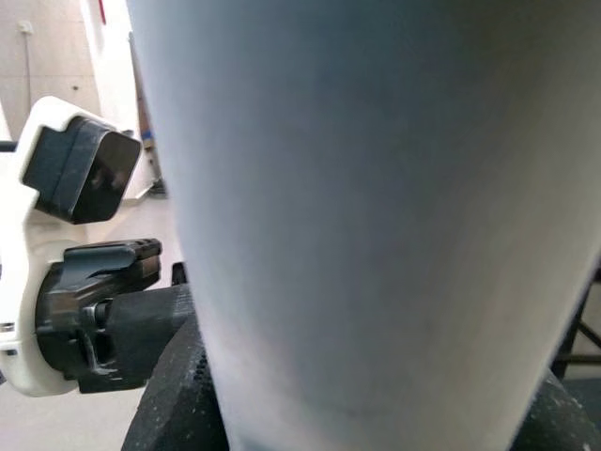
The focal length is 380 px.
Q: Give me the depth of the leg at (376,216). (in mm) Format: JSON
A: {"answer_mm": 45}
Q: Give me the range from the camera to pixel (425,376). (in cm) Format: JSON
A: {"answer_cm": 5.5}
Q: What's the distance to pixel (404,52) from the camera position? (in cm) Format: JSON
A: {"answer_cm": 3.9}
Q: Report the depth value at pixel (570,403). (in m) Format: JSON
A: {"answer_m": 0.066}
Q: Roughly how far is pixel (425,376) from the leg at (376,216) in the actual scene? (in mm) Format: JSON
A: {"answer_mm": 27}
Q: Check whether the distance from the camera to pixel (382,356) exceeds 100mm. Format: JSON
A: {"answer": false}
